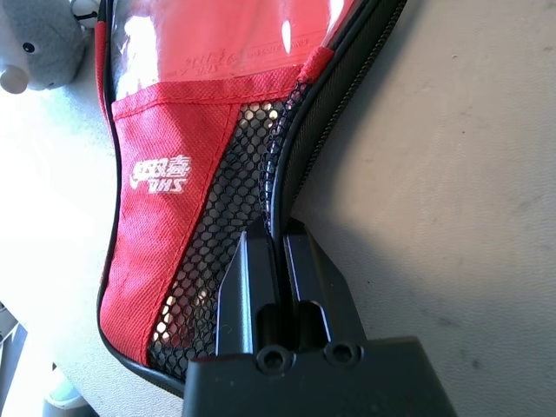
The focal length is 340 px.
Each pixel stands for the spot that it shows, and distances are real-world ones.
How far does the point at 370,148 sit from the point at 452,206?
0.115 feet

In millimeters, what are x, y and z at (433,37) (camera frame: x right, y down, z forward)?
(56, -60, 119)

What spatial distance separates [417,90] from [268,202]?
66 millimetres

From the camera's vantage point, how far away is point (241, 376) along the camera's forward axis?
0.201 feet

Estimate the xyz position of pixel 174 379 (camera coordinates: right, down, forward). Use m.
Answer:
(-0.037, 0.065, 0.128)

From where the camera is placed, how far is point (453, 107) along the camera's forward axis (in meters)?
0.112

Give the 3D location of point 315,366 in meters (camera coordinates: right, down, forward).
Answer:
(0.008, 0.029, 0.063)

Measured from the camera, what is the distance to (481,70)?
10.8 cm

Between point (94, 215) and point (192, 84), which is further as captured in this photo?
point (94, 215)

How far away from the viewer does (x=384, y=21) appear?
4.69 inches

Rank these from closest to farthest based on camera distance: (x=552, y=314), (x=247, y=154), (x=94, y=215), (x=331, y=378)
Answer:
(x=331, y=378), (x=552, y=314), (x=247, y=154), (x=94, y=215)

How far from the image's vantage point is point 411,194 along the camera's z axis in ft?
0.383

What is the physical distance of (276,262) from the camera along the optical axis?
109 millimetres

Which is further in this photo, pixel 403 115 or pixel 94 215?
pixel 94 215

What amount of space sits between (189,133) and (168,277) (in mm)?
63

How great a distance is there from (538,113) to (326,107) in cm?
6.2

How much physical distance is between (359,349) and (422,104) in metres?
0.090

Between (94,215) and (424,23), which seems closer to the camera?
(424,23)

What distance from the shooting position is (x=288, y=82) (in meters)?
0.135

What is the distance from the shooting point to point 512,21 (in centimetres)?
10.5

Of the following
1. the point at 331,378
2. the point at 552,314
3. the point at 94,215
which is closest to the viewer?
the point at 331,378

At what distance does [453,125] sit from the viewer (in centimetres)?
11.1

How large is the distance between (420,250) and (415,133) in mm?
41
